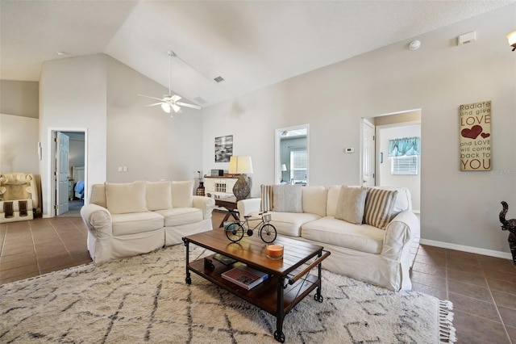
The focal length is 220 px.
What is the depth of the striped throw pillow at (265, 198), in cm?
321.9
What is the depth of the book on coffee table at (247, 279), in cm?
173.4
